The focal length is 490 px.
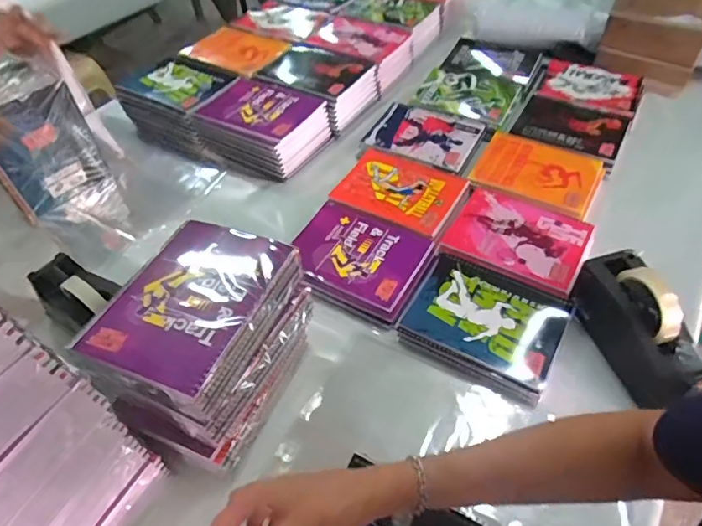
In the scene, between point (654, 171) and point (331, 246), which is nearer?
point (331, 246)

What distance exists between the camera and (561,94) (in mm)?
938

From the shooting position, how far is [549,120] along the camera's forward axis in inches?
36.63

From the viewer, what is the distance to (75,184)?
0.851 metres

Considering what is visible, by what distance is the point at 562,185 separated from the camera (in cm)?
76.5

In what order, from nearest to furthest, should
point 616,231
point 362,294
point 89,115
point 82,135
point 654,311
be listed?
1. point 654,311
2. point 362,294
3. point 82,135
4. point 616,231
5. point 89,115

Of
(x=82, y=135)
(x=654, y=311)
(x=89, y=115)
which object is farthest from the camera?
(x=89, y=115)

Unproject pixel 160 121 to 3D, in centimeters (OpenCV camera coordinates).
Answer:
(-33.4, -25.0, 88.4)

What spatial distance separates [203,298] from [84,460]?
0.567ft

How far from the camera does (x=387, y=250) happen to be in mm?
710

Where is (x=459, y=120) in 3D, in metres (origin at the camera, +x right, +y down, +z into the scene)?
(0.197, -0.259, 0.881)

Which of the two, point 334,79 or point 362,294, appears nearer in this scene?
point 362,294

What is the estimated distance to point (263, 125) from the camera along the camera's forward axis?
82.3 centimetres

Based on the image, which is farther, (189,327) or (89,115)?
(89,115)

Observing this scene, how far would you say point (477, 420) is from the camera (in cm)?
56.3

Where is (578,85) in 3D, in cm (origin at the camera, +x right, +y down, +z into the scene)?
(44.9, -35.1, 94.7)

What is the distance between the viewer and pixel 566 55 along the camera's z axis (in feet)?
3.522

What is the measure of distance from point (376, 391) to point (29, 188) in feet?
2.119

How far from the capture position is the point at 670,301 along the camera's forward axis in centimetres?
54.3

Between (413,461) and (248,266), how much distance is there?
267mm

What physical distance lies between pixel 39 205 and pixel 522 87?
0.888 meters

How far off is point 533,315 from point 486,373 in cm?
10.2

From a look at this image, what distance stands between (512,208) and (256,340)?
445mm
